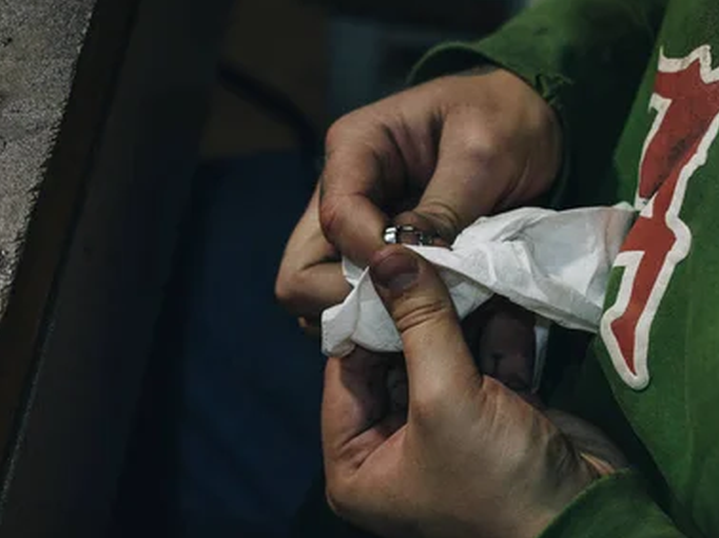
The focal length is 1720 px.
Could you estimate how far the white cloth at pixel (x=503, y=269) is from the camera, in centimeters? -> I'd say 68.1 centimeters.
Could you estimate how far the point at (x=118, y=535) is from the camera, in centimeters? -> I'd say 82.8 centimeters.
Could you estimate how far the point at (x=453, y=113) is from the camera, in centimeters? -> I'd say 77.1 centimeters.
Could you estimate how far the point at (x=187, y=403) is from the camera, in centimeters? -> I'd say 85.7 centimeters.
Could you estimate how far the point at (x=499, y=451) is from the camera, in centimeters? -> I'd say 65.5 centimeters.
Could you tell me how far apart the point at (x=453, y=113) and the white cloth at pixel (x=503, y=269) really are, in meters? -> Best guess: 0.115 meters.
